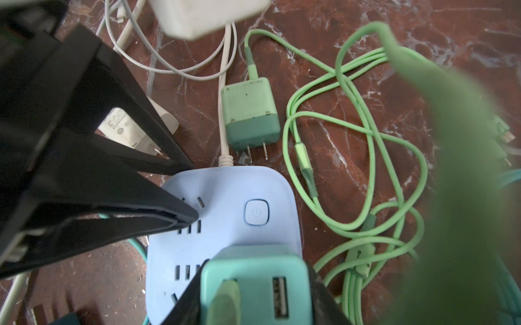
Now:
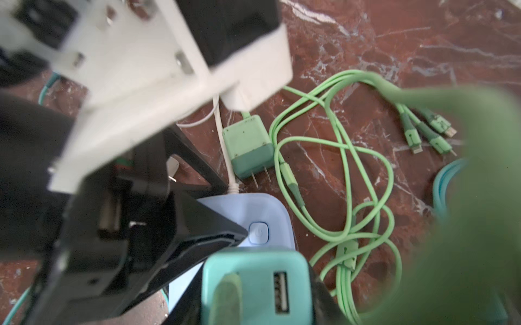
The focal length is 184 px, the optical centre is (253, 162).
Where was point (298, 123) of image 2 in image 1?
[324, 99]
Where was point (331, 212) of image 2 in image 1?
[348, 207]
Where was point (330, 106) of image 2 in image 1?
[364, 85]
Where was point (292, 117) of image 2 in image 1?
[318, 91]
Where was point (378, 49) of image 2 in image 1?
[433, 26]
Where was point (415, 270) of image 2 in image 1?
[438, 290]
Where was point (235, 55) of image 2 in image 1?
out of view
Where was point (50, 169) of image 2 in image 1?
out of view
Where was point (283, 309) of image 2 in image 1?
moved
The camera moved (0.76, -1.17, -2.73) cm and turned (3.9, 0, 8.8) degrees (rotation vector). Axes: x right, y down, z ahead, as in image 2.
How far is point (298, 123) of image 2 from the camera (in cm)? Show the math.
Match in image 1: (324, 99)
Lens distortion: small
With the camera's turn undone = (324, 99) rotated by (-3.9, 0, -8.8) degrees = (313, 103)
Disparity in y = 103 − 123 = -20 px
Pixels from centre = 103 − 162 = -59 px
Depth = (focal length × move down − pixels from centre × move ahead) ÷ disparity = (184 × (-1.17) − (-59) × (-2.73)) ÷ (-20) = (-215.28 − 161.07) ÷ (-20) = -376.35 ÷ (-20) = 18.8 cm
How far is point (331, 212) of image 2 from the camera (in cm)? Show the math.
Match in image 1: (348, 207)
Lens distortion: small
With the camera's turn undone = (348, 207) rotated by (-3.9, 0, -8.8) degrees = (356, 205)
Disparity in x = 356 − 331 = 25 px
Pixels from centre = 356 − 253 = 103 px
Depth = (focal length × move right − pixels from centre × move ahead) ÷ disparity = (184 × 0.76 − 103 × (-2.73)) ÷ 25 = (139.84 − (-281.19)) ÷ 25 = 421.03 ÷ 25 = 16.8 cm
